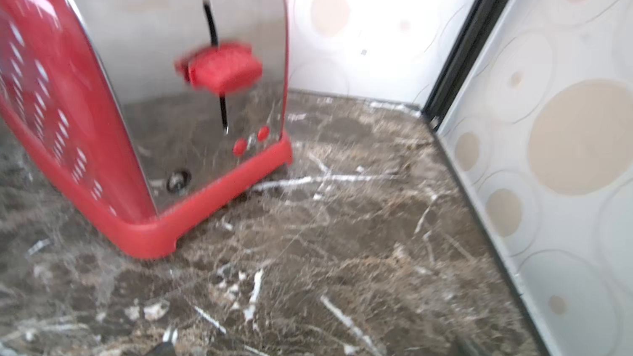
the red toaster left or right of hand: left
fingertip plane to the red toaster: 0.092 m
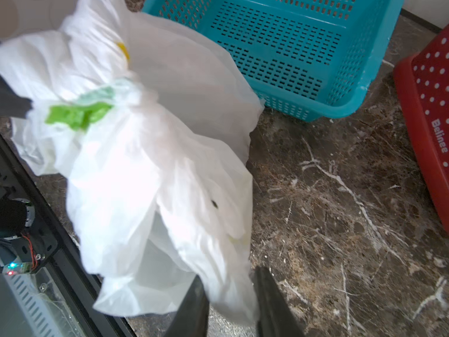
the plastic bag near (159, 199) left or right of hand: left
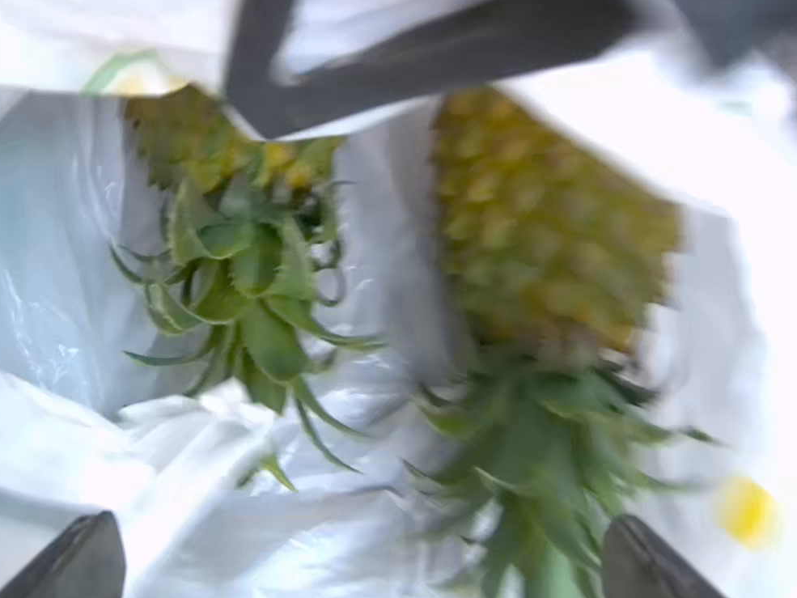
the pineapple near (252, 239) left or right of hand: left
